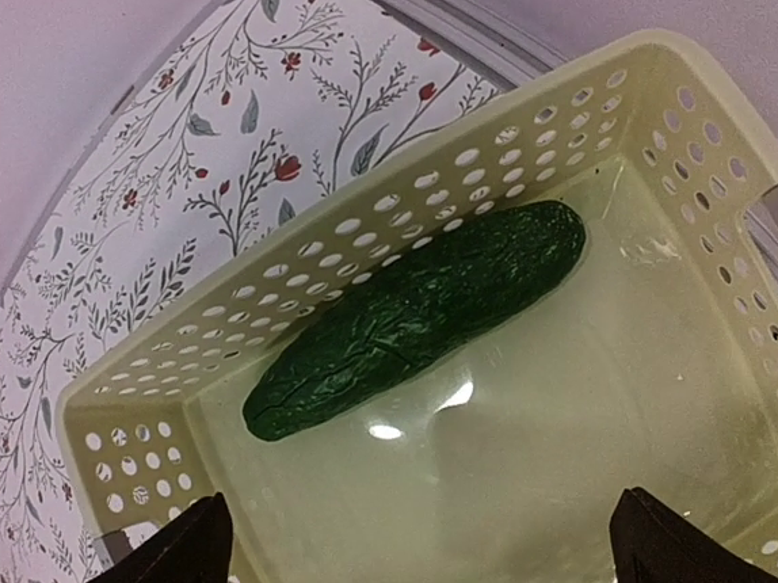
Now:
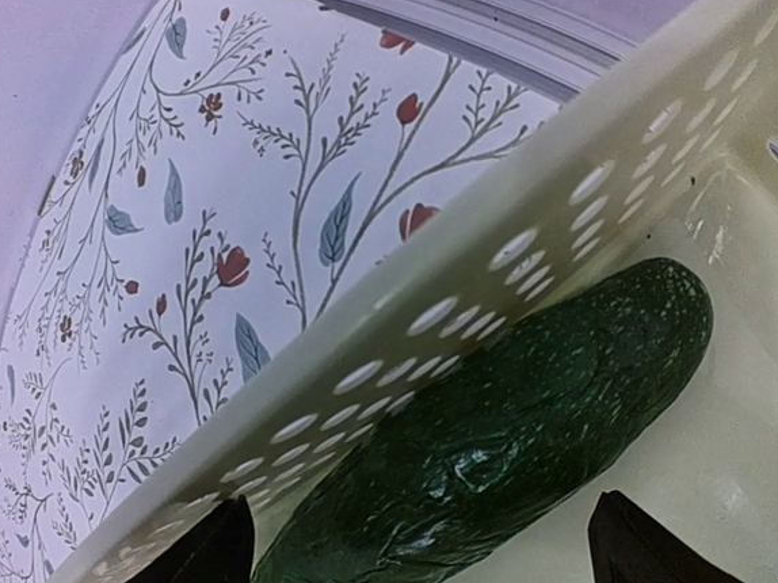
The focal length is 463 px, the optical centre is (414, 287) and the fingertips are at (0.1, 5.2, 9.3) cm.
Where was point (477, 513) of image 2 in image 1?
[428, 315]
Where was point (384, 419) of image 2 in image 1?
[378, 270]
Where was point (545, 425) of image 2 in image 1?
[473, 266]
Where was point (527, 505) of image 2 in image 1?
[458, 318]
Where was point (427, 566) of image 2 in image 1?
[393, 356]
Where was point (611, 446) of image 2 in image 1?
[510, 293]
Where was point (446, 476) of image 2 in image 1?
[413, 290]
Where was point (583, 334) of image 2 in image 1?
[502, 225]
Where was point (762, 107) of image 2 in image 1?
[636, 129]
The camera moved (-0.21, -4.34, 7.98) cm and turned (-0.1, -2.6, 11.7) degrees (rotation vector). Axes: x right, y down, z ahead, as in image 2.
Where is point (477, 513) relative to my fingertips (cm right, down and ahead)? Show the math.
Same point in image 1: (428, 315)
Lens distortion: too large to triangulate
Estimated depth ≈ 9.3 cm
Right of the camera ≈ 1.4 cm
Down from the camera ≈ 5.0 cm
From the fingertips = (right, down, depth) - fingertips = (1.4, 5.0, 9.3) - (0.1, 5.2, 9.3) = (1.3, -0.2, 0.0) cm
Between the fingers? yes
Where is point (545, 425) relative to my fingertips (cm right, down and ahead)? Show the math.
Same point in image 1: (473, 266)
Lens distortion: small
With the camera's turn undone = (473, 266) rotated by (0.1, 2.6, -11.7) degrees = (489, 251)
Parallax in y = 251 - 425 = -174 px
Pixels from centre = 251 - 287 = -36 px
Depth = (focal length × move down - pixels from centre × move ahead) / parallax = (463 × (-4.34) - (-36) × 7.98) / (-174) = (-2009.42 - (-287.28)) / (-174) = -1722.14 / (-174) = 9.9 cm
Right of the camera ≈ 3.0 cm
Down from the camera ≈ 3.1 cm
From the fingertips = (right, down, depth) - fingertips = (3.0, 3.1, 9.9) - (0.1, 5.2, 9.3) = (2.9, -2.1, 0.6) cm
Between the fingers? maybe
